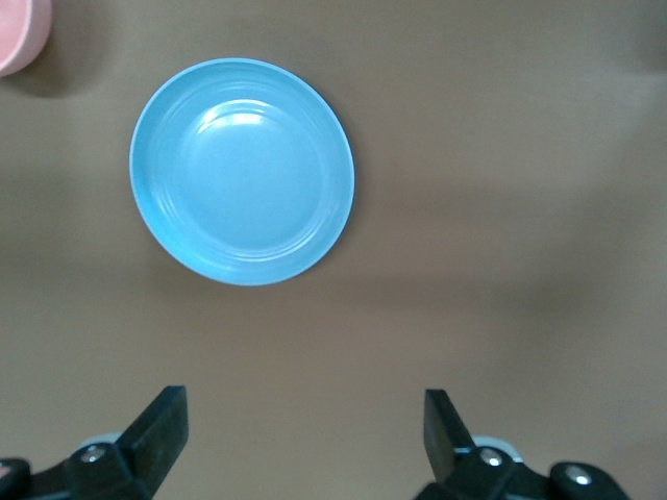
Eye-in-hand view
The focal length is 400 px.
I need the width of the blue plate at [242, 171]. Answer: 20 cm.
